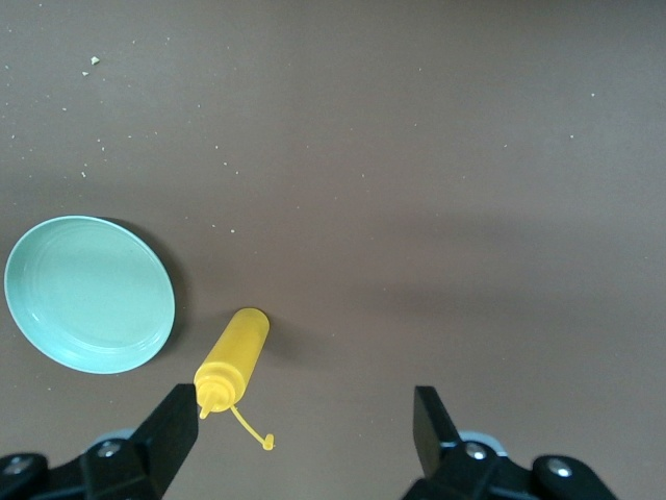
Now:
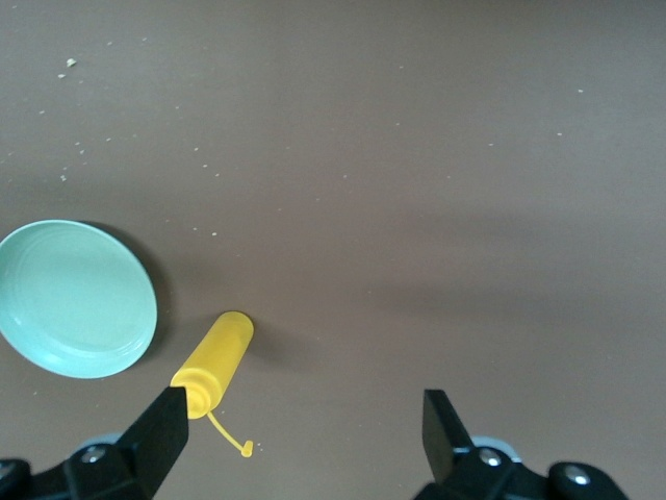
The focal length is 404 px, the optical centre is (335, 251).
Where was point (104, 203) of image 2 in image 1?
[124, 200]
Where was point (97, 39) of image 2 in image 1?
[121, 37]
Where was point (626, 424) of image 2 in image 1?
[632, 420]
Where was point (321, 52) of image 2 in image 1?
[341, 54]
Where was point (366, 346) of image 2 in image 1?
[380, 342]
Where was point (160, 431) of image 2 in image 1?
on the gripper
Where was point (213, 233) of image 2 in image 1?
[232, 230]
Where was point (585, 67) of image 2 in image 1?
[598, 71]
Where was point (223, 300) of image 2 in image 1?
[240, 296]
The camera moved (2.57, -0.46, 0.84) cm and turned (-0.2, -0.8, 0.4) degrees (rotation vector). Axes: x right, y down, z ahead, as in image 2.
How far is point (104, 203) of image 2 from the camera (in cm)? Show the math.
In image 1: (124, 200)
Lens distortion: small
Without the rotation = (124, 200) rotated by (0.2, 0.8, -0.4) degrees = (131, 200)
Disparity in x = 131 - 104 = 27 px
Pixels from centre = 131 - 335 = -204 px
Depth = (focal length * move right - pixels from centre * move ahead) / disparity = (404 * 2.57 - (-204) * 0.84) / 27 = (1038.28 - (-171.36)) / 27 = 1209.64 / 27 = 44.8 cm
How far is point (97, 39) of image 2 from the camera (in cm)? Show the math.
In image 1: (121, 37)
Lens distortion: small
Without the rotation = (121, 37) rotated by (0.2, 0.8, -0.4) degrees = (126, 38)
Disparity in x = 126 - 97 = 29 px
Pixels from centre = 126 - 335 = -209 px
Depth = (focal length * move right - pixels from centre * move ahead) / disparity = (404 * 2.57 - (-209) * 0.84) / 29 = (1038.28 - (-175.56)) / 29 = 1213.84 / 29 = 41.9 cm
